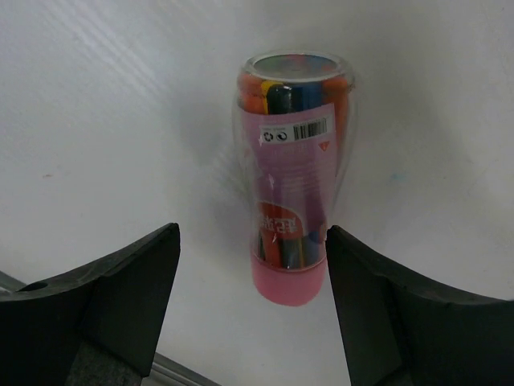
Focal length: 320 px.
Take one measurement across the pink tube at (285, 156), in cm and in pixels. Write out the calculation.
Actual span ≈ 11.9 cm
Edges: (268, 299), (299, 53)
Span in the image = sqrt((299 - 268)^2 + (299 - 53)^2) = 248 px
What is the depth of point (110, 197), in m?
0.185
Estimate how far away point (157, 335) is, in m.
0.122
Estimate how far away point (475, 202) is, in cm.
17.4
